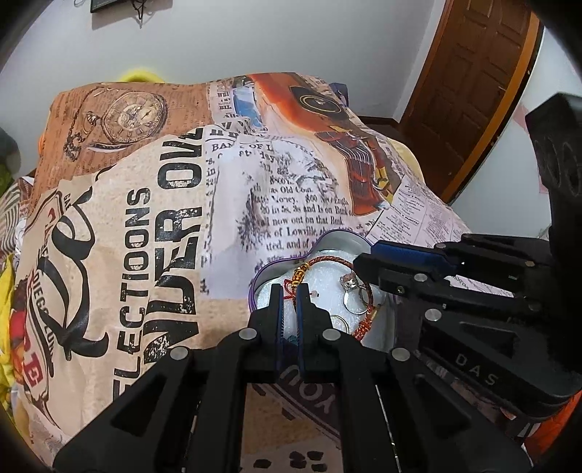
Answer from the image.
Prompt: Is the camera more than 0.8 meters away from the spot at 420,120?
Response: yes

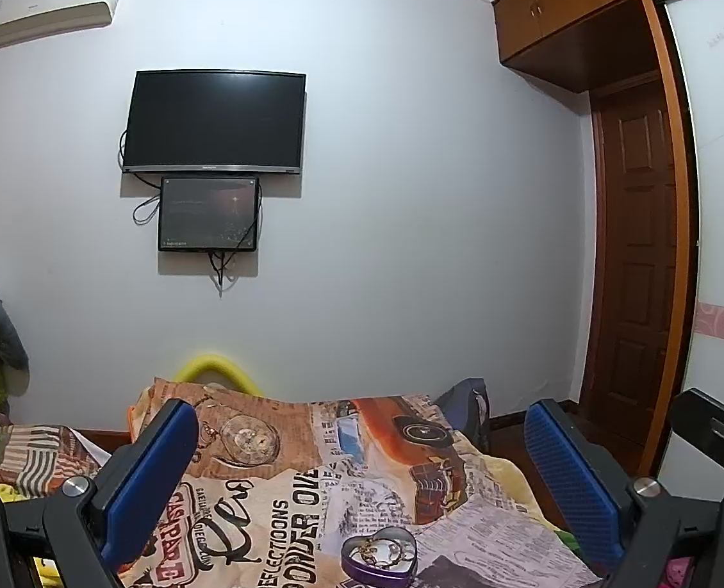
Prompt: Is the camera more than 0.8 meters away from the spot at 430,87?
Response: yes

